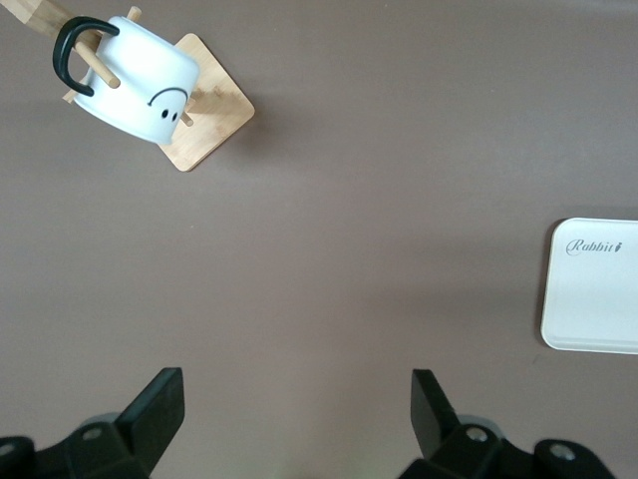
Operator: Roughly how far is point (323, 317) from point (621, 225) in the actual scene?
Robot: approx. 51.0 centimeters
Operator: Give a pixel on the cup, and its distance along the optical axis in centimetres. Not visible? Then just say "none".
Robot: (139, 86), 34.1 centimeters
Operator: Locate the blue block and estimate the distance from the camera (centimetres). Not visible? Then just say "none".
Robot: none
Operator: Distance of point (597, 181) from the lens?
Robot: approx. 61.6 centimeters
